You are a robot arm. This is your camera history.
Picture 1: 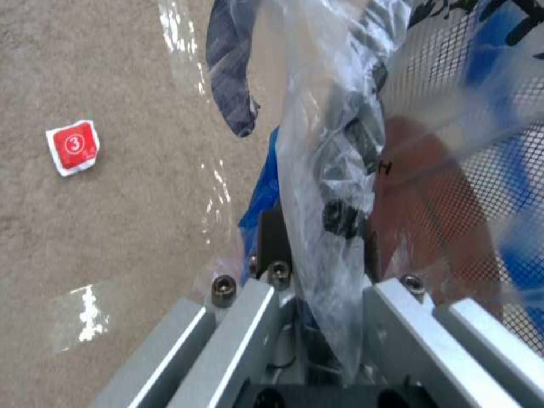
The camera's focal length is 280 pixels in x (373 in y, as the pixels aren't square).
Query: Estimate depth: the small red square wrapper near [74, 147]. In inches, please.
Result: 12.1
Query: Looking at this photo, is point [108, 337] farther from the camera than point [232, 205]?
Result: no
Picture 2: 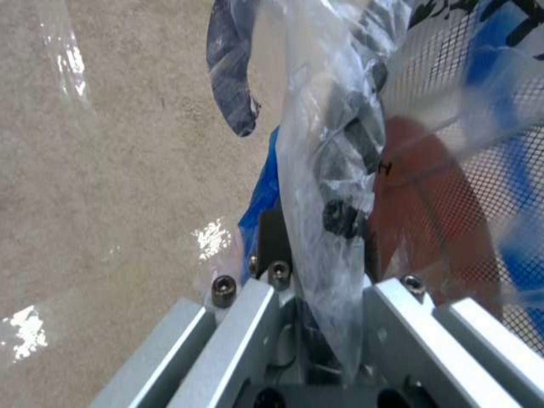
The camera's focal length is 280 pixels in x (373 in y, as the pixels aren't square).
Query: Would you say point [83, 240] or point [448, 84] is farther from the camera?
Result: point [83, 240]
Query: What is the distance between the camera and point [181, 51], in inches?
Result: 20.6
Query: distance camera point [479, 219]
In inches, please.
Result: 7.7
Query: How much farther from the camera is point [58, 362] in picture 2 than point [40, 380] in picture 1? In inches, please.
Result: 2.9
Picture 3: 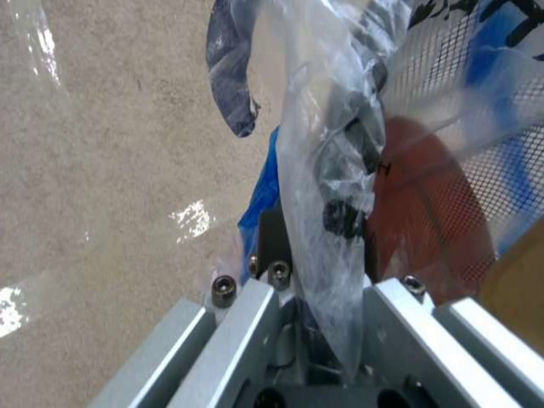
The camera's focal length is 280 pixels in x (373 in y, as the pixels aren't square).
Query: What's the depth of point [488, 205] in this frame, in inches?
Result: 7.5
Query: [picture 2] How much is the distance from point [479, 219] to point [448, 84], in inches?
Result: 3.1
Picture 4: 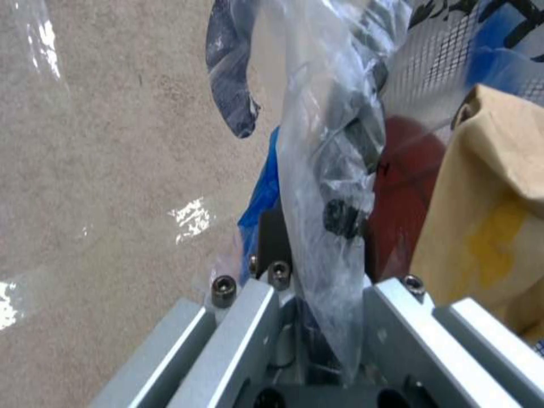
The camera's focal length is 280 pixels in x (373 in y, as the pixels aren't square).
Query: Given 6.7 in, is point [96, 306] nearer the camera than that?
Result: no
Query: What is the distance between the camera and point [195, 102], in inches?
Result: 20.0
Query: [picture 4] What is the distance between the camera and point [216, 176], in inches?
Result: 19.4
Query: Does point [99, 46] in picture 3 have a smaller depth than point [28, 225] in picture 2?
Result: no
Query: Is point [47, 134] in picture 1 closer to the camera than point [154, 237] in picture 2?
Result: yes
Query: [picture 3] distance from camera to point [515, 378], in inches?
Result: 2.4
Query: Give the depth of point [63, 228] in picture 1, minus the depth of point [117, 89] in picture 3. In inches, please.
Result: -6.4
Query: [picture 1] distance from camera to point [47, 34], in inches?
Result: 13.0
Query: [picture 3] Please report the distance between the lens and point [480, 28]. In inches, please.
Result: 5.7
